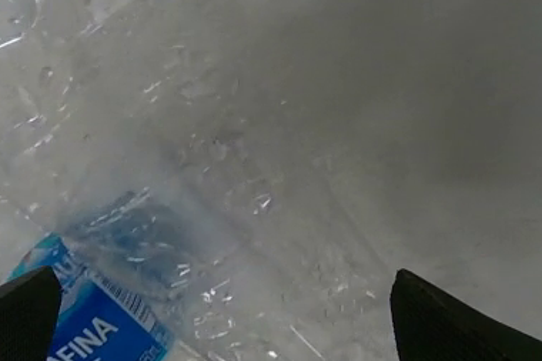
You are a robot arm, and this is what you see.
1. how much further does the gripper need to advance to be level with the bottle at (49, 30)
Answer in meters.
0.058
2. Is the bottle at (49, 30) rightward of where the gripper currently is?
No.
